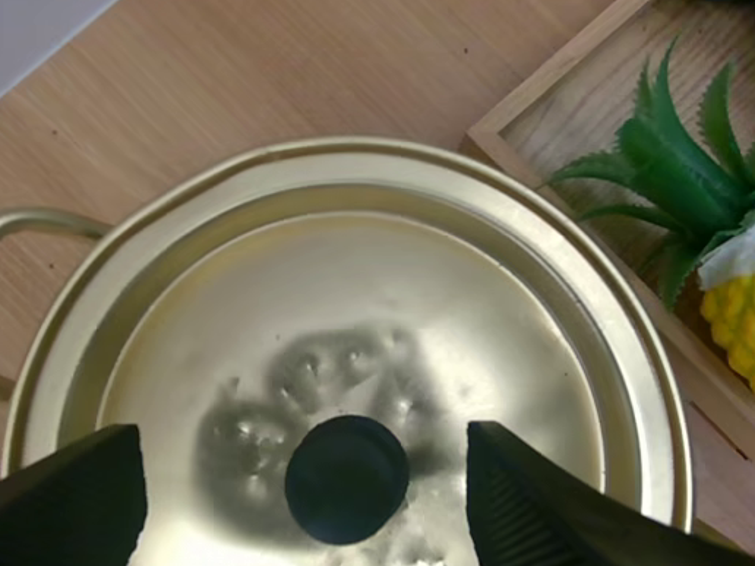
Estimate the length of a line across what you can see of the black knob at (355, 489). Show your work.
Actual size: about 2.5 cm
Edges: (303, 437), (386, 520)
Size in pixels = sqrt((386 - 303)^2 + (520 - 437)^2) = 117 px
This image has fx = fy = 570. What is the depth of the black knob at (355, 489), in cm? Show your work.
Distance = focal length * actual size / size in pixels = 570 * 2.5 / 117 = 12.2 cm
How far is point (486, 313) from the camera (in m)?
0.149
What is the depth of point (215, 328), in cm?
15.0
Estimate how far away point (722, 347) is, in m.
0.186
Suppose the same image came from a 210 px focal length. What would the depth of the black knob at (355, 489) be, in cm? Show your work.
Distance = focal length * actual size / size in pixels = 210 * 2.5 / 117 = 4.5 cm
